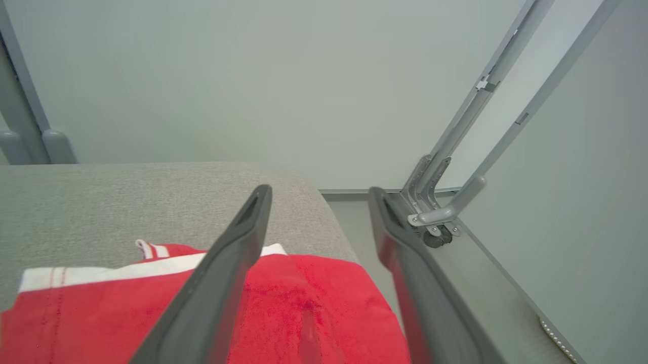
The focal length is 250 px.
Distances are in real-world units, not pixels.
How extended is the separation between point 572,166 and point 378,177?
492 mm

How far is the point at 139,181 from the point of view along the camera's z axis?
10.70 inches

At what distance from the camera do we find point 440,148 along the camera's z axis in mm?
830

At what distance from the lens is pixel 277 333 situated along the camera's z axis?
0.553 feet

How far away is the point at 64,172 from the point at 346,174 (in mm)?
661

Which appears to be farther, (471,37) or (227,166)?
(471,37)

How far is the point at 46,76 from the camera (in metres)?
0.401

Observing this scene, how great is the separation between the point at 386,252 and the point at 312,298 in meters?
0.133

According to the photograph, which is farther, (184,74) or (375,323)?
(184,74)

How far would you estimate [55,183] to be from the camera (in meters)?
0.241

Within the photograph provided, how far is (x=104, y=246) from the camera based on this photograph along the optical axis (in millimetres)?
201

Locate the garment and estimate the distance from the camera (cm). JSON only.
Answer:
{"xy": [314, 303], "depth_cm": 19.0}

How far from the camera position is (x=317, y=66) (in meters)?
0.553

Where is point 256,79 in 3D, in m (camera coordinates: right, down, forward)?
(-0.138, -0.210, 0.527)

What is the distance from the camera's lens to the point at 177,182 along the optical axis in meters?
0.285

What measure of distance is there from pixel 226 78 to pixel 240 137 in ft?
0.465

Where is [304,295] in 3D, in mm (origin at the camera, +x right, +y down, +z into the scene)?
(-13, 91, 192)

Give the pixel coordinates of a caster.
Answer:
(433, 239)

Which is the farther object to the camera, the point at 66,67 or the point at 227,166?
the point at 66,67
